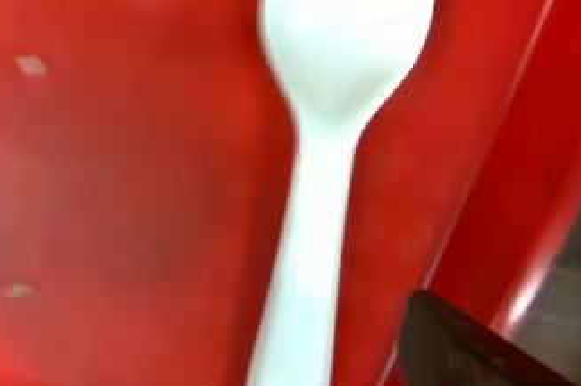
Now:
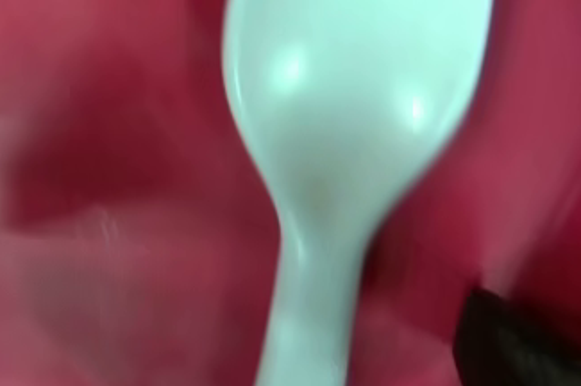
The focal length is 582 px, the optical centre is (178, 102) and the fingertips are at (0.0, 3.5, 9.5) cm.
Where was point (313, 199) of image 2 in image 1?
[319, 110]
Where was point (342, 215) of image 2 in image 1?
[339, 122]
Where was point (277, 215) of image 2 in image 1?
[294, 124]
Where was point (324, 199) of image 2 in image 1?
[326, 110]
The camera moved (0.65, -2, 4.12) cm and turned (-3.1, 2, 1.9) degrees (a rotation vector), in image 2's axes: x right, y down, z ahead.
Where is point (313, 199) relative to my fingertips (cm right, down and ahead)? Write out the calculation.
Same point in image 1: (319, 110)
Lens distortion: small
With the camera's turn undone = (319, 110) rotated by (3.1, -2, -1.9) degrees = (297, 74)
Shift in y = 74 - 199 = -125 px
Pixels from centre = 74 - 102 = -28 px
Depth = (focal length × move down - pixels from centre × move ahead) / shift = (582 × (-2) - (-28) × 4.12) / (-125) = (-1164 - (-115.36)) / (-125) = -1048.64 / (-125) = 8.4 cm
Right of the camera = (x - centre x) × depth / focal length = (313 - 178) × 8.4 / 582 = 1.9 cm
Down from the camera = (y - centre y) × depth / focal length = (199 - 102) × 8.4 / 582 = 1.4 cm
From the fingertips = (right, down, depth) - fingertips = (1.9, 1.4, 8.4) - (0.0, 3.5, 9.5) = (1.9, -2.1, -1.1) cm
Between the fingers? no
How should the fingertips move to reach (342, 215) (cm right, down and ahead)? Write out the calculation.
Same point in image 1: (339, 122)
Lens distortion: small
With the camera's turn undone = (339, 122) rotated by (3.1, -2, -1.9) degrees = (317, 86)
Shift in y = 86 - 215 = -129 px
Pixels from centre = 86 - 102 = -16 px
Depth = (focal length × move down - pixels from centre × move ahead) / shift = (582 × (-2) - (-16) × 4.12) / (-129) = (-1164 - (-65.92)) / (-129) = -1098.08 / (-129) = 8.5 cm
Right of the camera = (x - centre x) × depth / focal length = (342 - 178) × 8.5 / 582 = 2.4 cm
Down from the camera = (y - centre y) × depth / focal length = (215 - 102) × 8.5 / 582 = 1.7 cm
From the fingertips = (right, down, depth) - fingertips = (2.4, 1.7, 8.5) - (0.0, 3.5, 9.5) = (2.4, -1.8, -1.0) cm
Between the fingers? no
